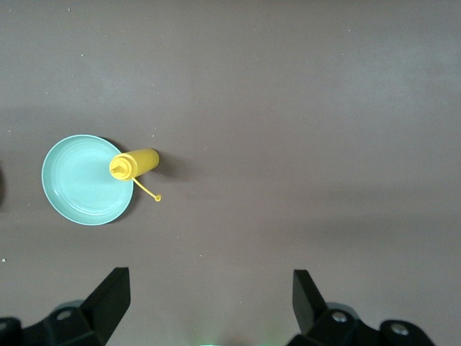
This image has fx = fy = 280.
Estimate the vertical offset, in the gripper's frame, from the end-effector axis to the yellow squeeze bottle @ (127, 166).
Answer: up 3.9 cm
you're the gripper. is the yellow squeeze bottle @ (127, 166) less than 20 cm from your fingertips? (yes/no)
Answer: no
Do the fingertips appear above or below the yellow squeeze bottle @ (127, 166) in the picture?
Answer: below
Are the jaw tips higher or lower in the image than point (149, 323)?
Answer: higher
